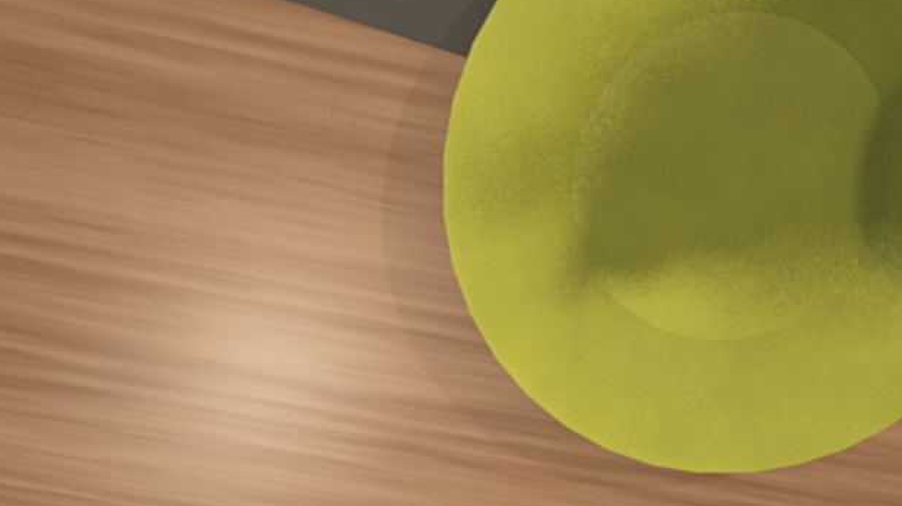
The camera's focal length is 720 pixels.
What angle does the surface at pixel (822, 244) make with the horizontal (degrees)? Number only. 0
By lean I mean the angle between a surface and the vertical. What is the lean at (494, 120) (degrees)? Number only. 68
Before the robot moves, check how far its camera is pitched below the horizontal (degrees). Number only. 81
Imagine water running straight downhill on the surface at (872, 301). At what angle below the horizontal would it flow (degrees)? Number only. 28
